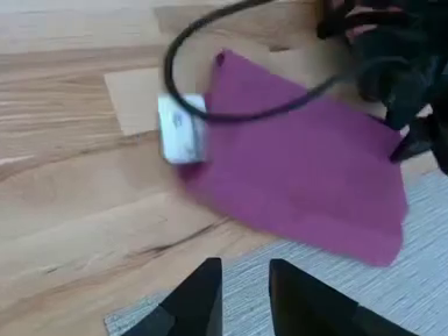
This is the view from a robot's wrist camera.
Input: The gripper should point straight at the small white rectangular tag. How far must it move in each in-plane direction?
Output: Left: 3.7 centimetres, up: 1.9 centimetres.
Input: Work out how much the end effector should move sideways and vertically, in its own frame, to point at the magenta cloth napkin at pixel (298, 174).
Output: Right: 6.0 centimetres, down: 2.6 centimetres.
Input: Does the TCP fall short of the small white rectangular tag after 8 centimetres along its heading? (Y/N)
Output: Y.
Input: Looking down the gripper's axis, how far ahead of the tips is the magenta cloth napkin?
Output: 22.6 centimetres.
